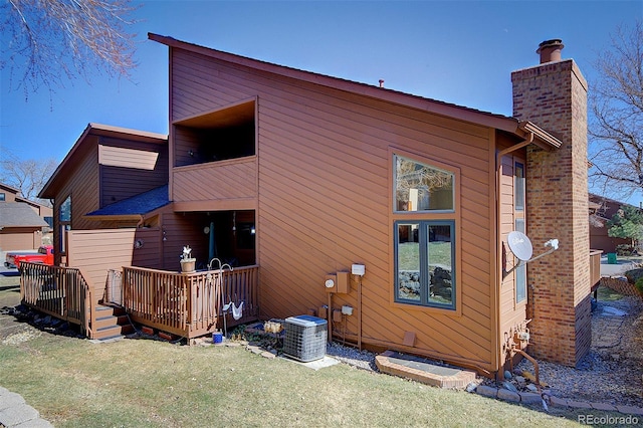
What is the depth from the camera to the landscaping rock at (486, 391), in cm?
554.3
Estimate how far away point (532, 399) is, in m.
5.410
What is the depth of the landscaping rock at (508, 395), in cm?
542.6
